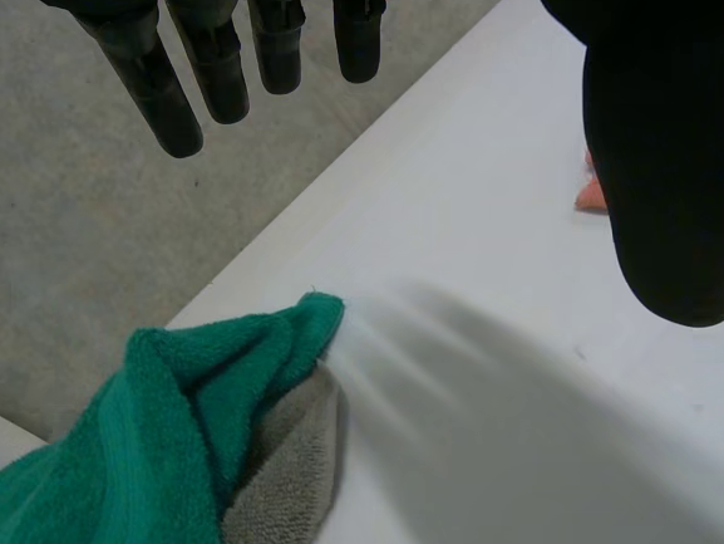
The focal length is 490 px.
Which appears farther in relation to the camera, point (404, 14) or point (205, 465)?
point (404, 14)

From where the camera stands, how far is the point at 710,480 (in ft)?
0.466

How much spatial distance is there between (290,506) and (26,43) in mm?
565

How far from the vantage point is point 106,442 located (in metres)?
0.252

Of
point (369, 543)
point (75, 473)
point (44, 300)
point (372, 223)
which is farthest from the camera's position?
point (44, 300)

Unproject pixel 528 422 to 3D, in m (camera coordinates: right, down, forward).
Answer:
(0.066, 0.060, 0.195)

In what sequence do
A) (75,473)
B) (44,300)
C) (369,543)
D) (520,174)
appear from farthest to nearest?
(44,300) > (520,174) > (75,473) > (369,543)

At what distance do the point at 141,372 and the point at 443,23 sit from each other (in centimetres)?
64.9

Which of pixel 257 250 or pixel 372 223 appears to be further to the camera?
pixel 257 250

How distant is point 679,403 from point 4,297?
2.175 ft

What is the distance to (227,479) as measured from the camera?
0.774 feet

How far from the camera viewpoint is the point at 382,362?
0.932ft

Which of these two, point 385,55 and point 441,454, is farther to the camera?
point 385,55

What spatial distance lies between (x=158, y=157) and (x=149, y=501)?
0.472m

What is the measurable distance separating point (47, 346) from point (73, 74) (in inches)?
12.61

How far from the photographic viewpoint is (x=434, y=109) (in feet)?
1.802

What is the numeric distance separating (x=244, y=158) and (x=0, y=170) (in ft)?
0.866

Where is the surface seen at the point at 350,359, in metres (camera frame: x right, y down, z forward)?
(-0.007, 0.054, 0.306)

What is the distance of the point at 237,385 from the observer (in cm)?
27.4

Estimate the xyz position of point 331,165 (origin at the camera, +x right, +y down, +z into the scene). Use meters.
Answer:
(-0.041, -0.146, 0.673)

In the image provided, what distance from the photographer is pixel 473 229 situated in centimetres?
32.1

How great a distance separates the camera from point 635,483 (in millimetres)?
154

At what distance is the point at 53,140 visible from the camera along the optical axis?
553mm
